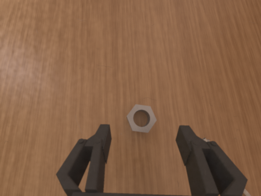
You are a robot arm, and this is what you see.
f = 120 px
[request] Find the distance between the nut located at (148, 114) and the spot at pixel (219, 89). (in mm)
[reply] Approximately 143 mm.
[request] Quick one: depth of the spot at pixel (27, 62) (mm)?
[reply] Approximately 205 mm.
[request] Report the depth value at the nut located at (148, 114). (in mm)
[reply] Approximately 180 mm.
